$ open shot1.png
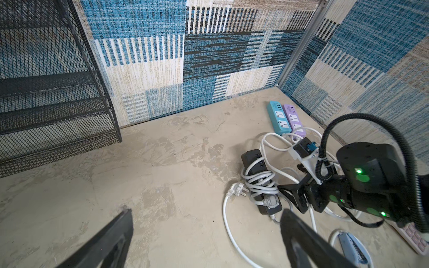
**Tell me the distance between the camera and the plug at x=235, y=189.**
In camera coordinates, the plug at x=235, y=189 has a depth of 410 mm.

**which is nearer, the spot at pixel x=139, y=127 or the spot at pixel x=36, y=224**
Looking at the spot at pixel x=139, y=127 and the spot at pixel x=36, y=224, the camera sits closer to the spot at pixel x=36, y=224.

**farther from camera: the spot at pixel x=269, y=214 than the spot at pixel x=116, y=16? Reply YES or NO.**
YES.

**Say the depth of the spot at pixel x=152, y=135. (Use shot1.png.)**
Along the camera's viewing axis, the spot at pixel x=152, y=135 is 487 mm out.

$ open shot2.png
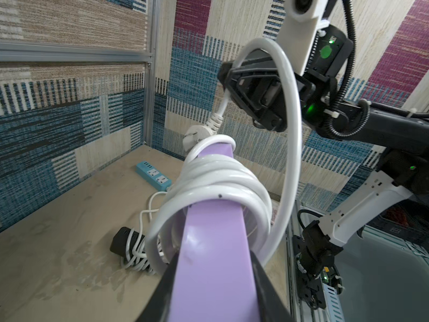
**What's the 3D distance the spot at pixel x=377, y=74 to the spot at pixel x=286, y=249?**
Straight-line distance, the spot at pixel x=377, y=74 to the spot at pixel x=286, y=249: 589 mm.

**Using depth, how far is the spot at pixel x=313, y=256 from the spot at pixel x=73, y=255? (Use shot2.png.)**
The distance of the spot at pixel x=313, y=256 from the spot at pixel x=73, y=255 is about 601 mm.

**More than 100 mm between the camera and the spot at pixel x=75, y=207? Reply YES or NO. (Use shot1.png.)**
YES.

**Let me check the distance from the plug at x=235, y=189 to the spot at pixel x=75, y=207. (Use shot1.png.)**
The plug at x=235, y=189 and the spot at pixel x=75, y=207 sit about 384 mm from each other.

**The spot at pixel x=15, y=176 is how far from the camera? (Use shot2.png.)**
The distance between the lens and the spot at pixel x=15, y=176 is 441 mm.

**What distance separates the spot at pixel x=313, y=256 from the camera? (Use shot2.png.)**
The camera sees the spot at pixel x=313, y=256 at a depth of 487 mm.

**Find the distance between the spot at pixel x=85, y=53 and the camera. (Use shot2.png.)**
The distance from the camera to the spot at pixel x=85, y=53 is 467 mm.

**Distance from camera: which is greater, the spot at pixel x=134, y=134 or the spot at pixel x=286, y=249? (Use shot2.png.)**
Out of the spot at pixel x=134, y=134 and the spot at pixel x=286, y=249, the one further from the camera is the spot at pixel x=134, y=134.

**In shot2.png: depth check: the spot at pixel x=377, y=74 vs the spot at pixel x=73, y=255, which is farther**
Given the spot at pixel x=377, y=74 and the spot at pixel x=73, y=255, the farther one from the lens is the spot at pixel x=377, y=74.

